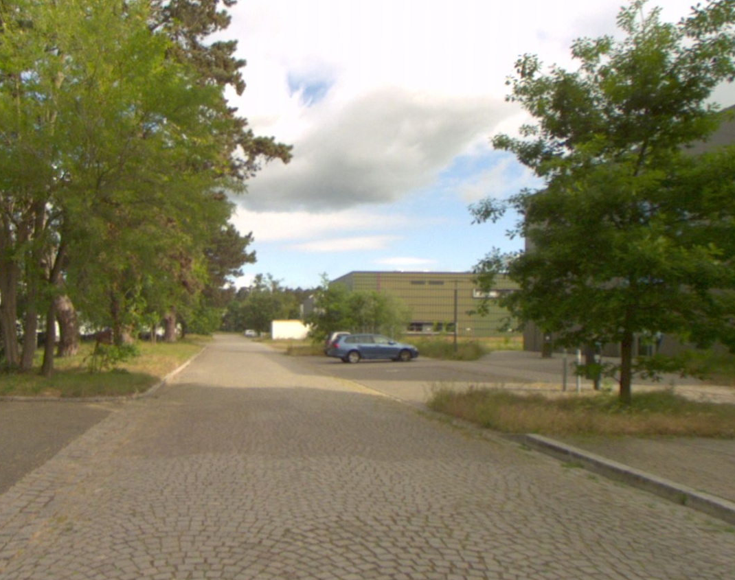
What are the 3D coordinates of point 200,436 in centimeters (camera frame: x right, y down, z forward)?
(-262, 226, 925)

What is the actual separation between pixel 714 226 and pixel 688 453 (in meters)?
3.62

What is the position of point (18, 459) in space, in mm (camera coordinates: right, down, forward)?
(-4430, 2140, 7059)

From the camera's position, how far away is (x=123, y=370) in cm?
1944

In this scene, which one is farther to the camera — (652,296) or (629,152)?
(629,152)

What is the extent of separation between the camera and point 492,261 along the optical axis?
40.1 feet

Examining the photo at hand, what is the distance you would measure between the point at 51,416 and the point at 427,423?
277 inches

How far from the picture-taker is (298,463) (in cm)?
758

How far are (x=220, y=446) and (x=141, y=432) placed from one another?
2.13 m

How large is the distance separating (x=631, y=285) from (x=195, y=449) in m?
7.04

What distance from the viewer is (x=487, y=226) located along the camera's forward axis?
12.0 meters

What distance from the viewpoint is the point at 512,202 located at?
42.1ft

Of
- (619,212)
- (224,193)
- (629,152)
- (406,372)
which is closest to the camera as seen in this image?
(619,212)

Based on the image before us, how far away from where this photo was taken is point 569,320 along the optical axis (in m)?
11.6

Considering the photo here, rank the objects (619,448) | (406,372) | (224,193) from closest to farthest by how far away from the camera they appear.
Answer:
(619,448) < (224,193) < (406,372)

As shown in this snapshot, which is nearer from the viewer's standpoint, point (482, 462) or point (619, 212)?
point (482, 462)

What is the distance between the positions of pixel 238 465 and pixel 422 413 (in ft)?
24.0

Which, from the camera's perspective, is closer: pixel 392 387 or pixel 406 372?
pixel 392 387

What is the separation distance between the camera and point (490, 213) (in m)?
12.1

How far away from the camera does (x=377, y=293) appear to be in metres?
82.1

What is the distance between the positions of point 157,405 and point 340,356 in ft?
61.3

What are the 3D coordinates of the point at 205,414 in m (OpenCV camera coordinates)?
(-3.23, 2.42, 11.74)

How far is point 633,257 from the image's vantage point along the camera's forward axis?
33.7ft
